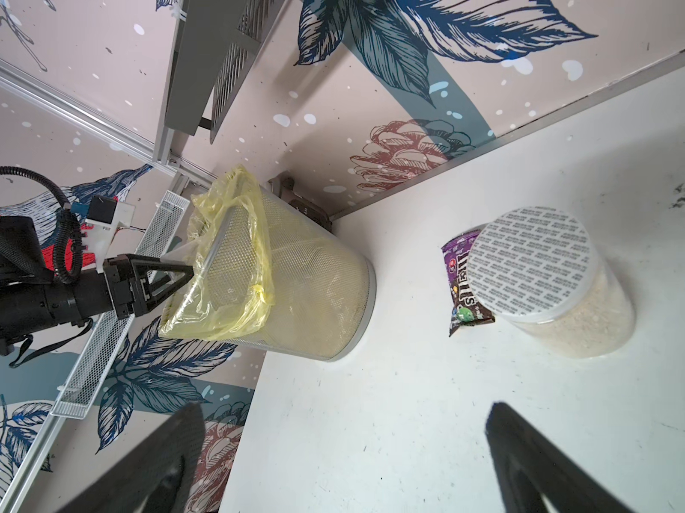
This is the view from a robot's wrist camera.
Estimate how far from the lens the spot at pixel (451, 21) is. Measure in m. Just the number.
0.345
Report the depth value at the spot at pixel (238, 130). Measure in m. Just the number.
0.620
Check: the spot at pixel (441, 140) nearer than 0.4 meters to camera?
no
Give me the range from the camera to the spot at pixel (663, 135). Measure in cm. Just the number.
27.1
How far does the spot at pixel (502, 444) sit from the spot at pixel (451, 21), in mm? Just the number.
419
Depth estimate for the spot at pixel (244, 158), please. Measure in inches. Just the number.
27.7
